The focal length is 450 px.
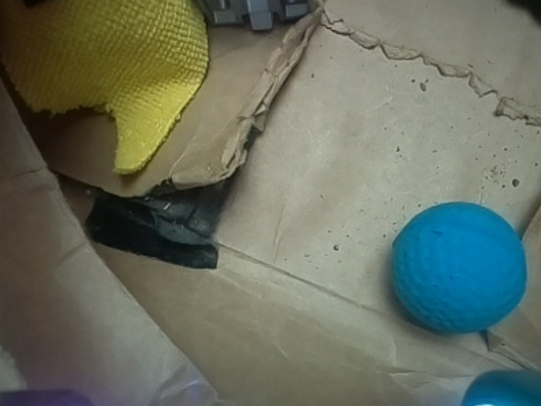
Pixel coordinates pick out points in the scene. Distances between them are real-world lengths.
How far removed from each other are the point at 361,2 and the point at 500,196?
8.8 cm

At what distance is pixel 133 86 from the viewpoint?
0.537 ft

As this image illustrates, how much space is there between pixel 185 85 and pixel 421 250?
0.331ft

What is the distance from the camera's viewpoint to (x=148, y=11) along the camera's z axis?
146 mm

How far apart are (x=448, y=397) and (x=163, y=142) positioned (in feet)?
0.438

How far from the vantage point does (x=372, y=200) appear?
6.45 inches

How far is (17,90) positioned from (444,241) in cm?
14.3

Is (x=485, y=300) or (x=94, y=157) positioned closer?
(x=485, y=300)

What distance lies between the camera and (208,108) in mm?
169

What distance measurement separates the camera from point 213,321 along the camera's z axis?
0.524 ft

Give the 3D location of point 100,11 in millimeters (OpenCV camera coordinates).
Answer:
(-51, -58, 140)

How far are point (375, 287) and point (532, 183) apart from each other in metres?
0.068

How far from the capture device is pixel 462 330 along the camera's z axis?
0.133m

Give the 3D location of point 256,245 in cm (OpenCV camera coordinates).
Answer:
(-0.5, 1.5, 16.3)

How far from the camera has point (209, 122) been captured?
16.7cm

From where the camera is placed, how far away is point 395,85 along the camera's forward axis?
171mm

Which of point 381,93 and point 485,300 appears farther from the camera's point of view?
point 381,93

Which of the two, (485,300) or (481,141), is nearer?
(485,300)

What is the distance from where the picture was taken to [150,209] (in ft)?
0.524

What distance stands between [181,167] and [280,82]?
0.046 metres

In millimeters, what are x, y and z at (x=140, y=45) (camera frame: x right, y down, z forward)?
(-43, -52, 153)
